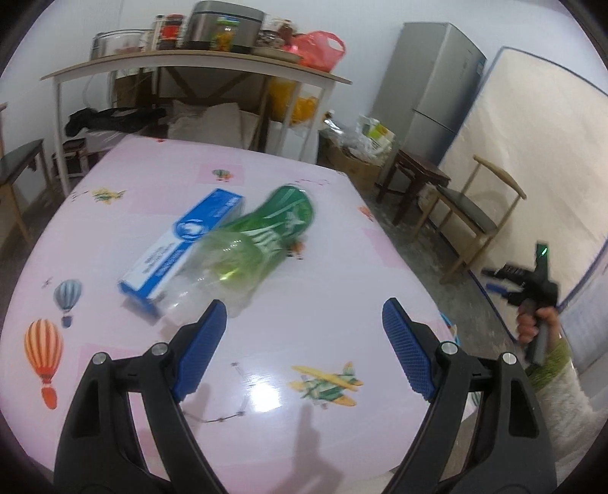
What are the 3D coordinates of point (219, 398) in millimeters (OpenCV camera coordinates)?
(-70, 128, 151)

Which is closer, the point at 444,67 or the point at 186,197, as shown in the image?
the point at 186,197

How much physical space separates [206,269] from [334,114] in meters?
2.174

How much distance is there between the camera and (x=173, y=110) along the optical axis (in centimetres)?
96.4

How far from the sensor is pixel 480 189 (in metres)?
1.290

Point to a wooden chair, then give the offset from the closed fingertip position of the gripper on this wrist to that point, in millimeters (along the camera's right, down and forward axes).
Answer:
[475,212], offset (969, -201, 929)

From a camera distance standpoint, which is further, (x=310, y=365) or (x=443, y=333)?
(x=443, y=333)

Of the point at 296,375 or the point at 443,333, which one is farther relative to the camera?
the point at 443,333

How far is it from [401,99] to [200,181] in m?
1.856

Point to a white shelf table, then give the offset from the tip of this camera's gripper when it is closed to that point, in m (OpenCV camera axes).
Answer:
(189, 64), offset (-0.362, -0.591, 0.375)

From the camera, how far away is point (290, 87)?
1385 millimetres

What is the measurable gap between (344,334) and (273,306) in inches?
3.27

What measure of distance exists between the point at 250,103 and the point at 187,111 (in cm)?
54.0

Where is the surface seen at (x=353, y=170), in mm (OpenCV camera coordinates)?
(320, -469, 1470)

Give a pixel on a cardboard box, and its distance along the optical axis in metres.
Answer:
(353, 167), 1.457 metres

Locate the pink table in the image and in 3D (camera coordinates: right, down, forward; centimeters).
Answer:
(323,288), at (2.2, 5.7, 27.9)

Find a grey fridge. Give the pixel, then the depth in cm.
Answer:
(429, 83), 125.6 cm

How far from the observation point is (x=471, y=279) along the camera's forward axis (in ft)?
4.268

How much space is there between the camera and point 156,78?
1.178 meters

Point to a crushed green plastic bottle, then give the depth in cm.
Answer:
[258,243], 22.1 cm

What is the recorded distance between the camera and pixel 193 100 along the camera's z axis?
1.245 metres

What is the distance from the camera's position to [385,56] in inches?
61.59

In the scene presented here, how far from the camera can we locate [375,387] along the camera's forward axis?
0.193 m
